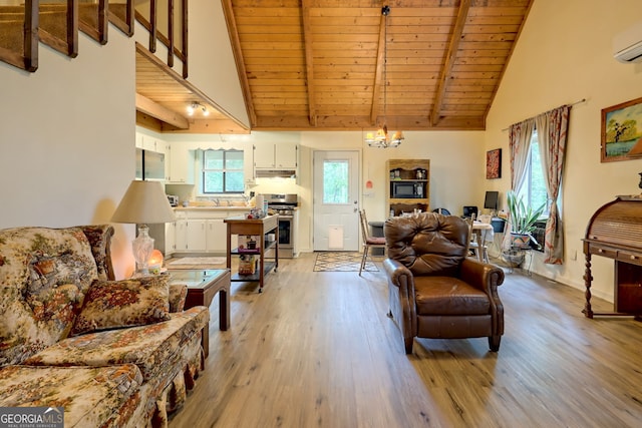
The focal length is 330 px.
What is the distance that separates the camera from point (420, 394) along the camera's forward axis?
197 cm

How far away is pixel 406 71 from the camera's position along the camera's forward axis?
590 cm

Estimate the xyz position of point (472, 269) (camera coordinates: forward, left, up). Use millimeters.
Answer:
(2740, -1278, -464)

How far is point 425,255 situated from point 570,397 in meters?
1.39

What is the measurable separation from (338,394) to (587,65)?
4764 mm

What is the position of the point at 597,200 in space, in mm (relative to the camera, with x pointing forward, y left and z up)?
(3883, -3292, 155)

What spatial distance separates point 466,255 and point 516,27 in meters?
4.44

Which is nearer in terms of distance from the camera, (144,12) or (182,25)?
(144,12)

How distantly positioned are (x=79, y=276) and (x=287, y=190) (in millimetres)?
5098

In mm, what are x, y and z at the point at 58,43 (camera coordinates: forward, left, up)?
(2041, 1643, 1068)

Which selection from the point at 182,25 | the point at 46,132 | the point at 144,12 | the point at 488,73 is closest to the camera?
the point at 46,132

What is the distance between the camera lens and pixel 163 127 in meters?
6.67

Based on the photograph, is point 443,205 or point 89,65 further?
point 443,205

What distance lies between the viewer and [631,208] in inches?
112

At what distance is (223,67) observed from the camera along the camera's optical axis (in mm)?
5055

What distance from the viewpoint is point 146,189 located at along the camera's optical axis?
2.40 meters

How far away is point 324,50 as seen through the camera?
5586 mm

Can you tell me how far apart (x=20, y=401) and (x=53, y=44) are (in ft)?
6.51

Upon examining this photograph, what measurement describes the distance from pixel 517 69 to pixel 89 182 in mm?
6274

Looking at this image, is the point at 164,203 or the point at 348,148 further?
the point at 348,148

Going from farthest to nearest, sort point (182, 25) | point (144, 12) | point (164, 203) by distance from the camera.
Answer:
point (182, 25)
point (144, 12)
point (164, 203)

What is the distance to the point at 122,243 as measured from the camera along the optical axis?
8.79 ft

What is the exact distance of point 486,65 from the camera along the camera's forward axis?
228 inches
